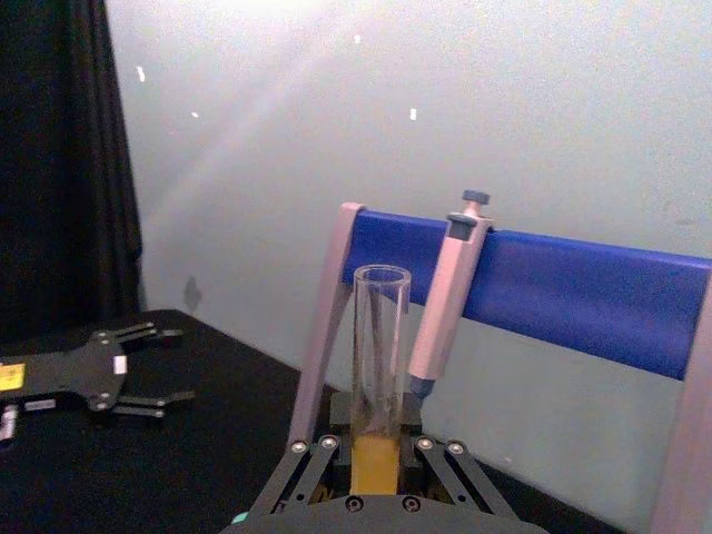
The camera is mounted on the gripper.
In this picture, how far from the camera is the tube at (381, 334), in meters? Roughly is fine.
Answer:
0.13 m
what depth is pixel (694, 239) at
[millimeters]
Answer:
325 mm
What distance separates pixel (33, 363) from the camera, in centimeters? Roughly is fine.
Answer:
35 cm
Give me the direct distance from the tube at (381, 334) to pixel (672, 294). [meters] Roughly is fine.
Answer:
0.20 m
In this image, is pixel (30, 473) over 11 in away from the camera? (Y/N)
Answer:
Y
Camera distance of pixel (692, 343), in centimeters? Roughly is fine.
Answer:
23 cm
